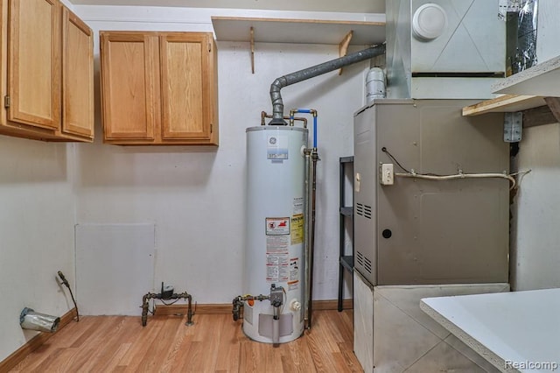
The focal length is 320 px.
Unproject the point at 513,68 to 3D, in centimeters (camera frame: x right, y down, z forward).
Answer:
(122, -62, 166)

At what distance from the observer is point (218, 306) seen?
259cm

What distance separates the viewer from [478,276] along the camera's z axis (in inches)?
66.2

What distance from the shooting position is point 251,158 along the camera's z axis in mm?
2180

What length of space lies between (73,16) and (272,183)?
5.49 ft

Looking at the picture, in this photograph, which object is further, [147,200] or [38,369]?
[147,200]

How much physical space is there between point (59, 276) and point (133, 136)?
1.19m

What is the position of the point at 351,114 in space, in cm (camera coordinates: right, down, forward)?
(60, -61, 265)

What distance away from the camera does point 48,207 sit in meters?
2.25

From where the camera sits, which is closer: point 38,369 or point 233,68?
point 38,369

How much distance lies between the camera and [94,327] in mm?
2373

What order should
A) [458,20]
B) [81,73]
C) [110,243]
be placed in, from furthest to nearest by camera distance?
[110,243] > [81,73] > [458,20]

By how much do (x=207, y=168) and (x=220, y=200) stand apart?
28 cm

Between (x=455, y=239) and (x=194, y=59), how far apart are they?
6.66 ft

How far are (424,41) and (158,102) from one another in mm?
1734

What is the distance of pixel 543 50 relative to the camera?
117 cm

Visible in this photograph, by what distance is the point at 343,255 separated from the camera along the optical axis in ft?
8.62

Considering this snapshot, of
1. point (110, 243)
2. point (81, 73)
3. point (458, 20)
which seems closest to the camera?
point (458, 20)

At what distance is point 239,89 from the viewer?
8.45ft

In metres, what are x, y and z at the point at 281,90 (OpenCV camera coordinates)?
(0.01, -0.79, 2.60)

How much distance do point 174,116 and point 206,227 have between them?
3.01 feet

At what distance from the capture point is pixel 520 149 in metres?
1.67
